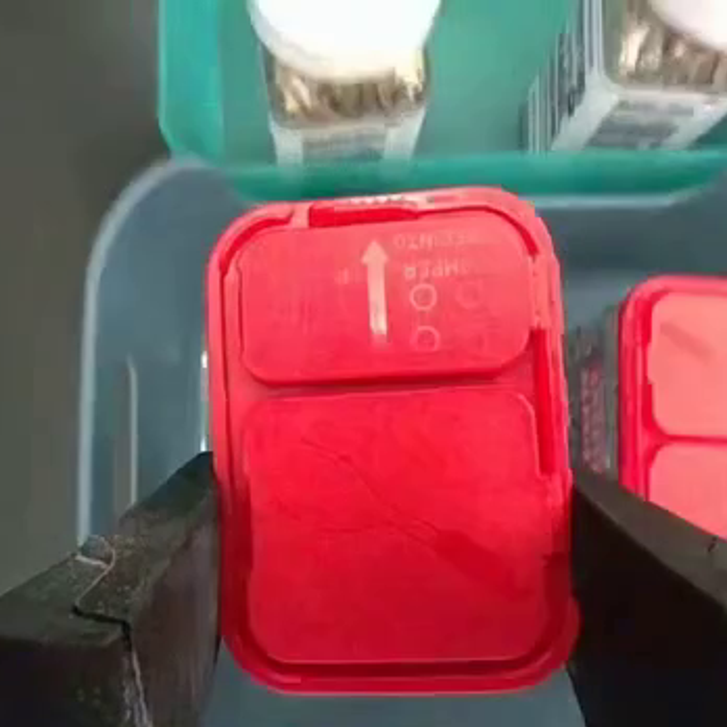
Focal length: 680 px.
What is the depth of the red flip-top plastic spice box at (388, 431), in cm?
8.9
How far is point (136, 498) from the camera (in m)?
0.195
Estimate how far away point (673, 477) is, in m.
0.158
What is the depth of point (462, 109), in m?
0.262
